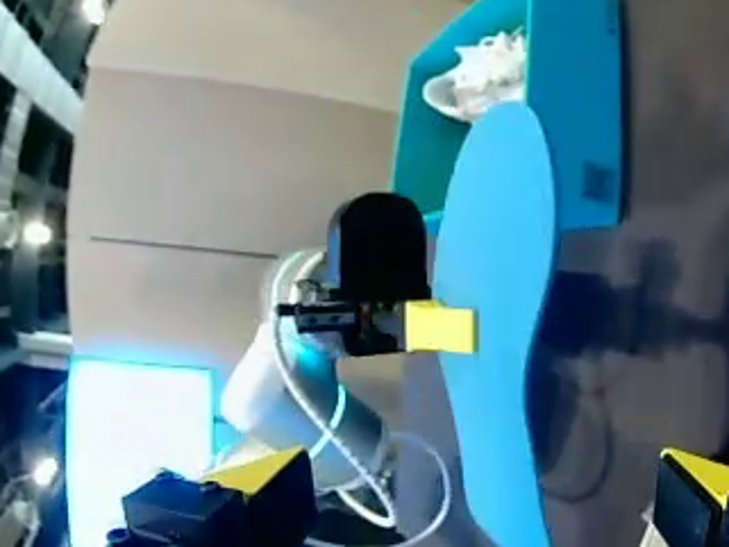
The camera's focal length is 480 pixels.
### whether the spot at pixel column 250, row 178 is farther from the viewer than the spot at pixel column 518, row 312
Yes or no?
Yes.

### Please tell me whether the spot at pixel column 487, row 91 or the spot at pixel column 169, row 119 is farther from the camera. Tell me briefly.
I think the spot at pixel column 169, row 119.

### The spot at pixel column 389, row 35 or the spot at pixel column 443, row 327: which one is nearer the camera? Tell me briefly.
The spot at pixel column 443, row 327 is nearer.

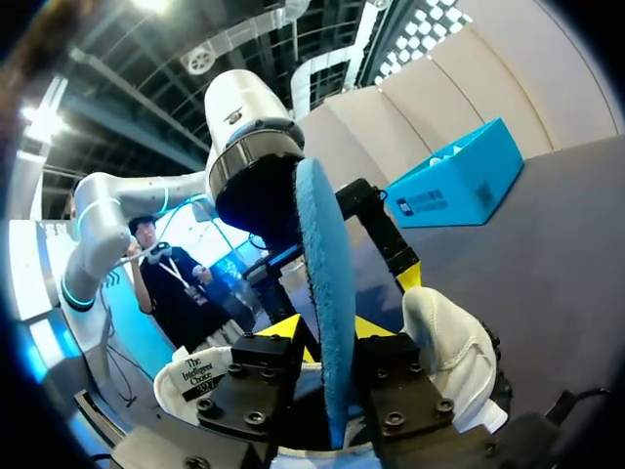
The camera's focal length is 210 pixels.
### whether the spot at pixel column 387, row 150 is farther from the viewer than the spot at pixel column 273, row 128
Yes or no?
Yes.

### Please tell me whether the spot at pixel column 172, row 134 or the spot at pixel column 451, row 235 is farther from the camera. Tell me briefly.
I think the spot at pixel column 172, row 134.

### The spot at pixel column 268, row 154 or the spot at pixel column 477, row 295: which one is nearer the camera? Tell me briefly.
The spot at pixel column 268, row 154 is nearer.

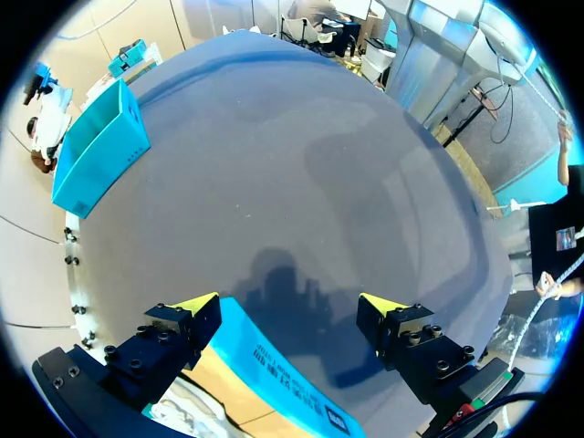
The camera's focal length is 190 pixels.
### whether the spot at pixel column 338, row 64 is farther from the viewer than the spot at pixel column 377, row 290
Yes or no?
Yes.

### Please tell me whether the spot at pixel column 232, row 171 or the spot at pixel column 220, row 366 is farther from the camera. Tell me briefly.
I think the spot at pixel column 232, row 171.

### The spot at pixel column 247, row 355 or the spot at pixel column 298, row 288: which one is nearer the camera? Tell me briefly.
The spot at pixel column 247, row 355 is nearer.

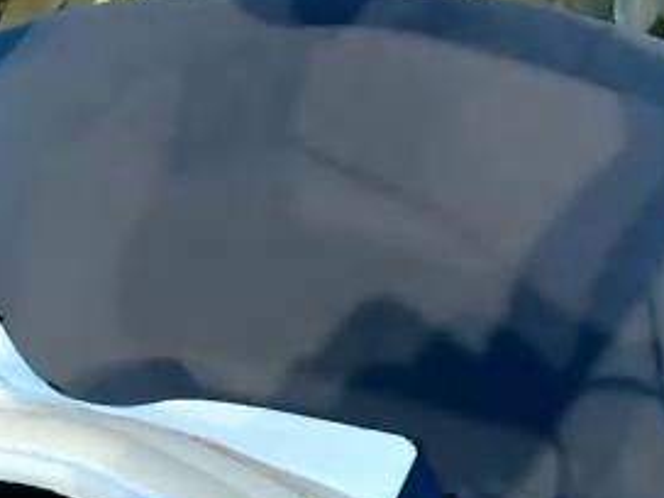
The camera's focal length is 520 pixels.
### whether the spot at pixel column 567, row 6 is farther from the viewer than the spot at pixel column 47, row 169
Yes or no?
Yes.

### Please tell me whether the spot at pixel column 311, row 252 or the spot at pixel column 106, row 103 is farther from the camera. Tell me briefly.
I think the spot at pixel column 106, row 103.

### The spot at pixel column 128, row 345 or the spot at pixel column 489, row 42: which one is nearer the camera? Tell me briefly.
The spot at pixel column 128, row 345 is nearer.

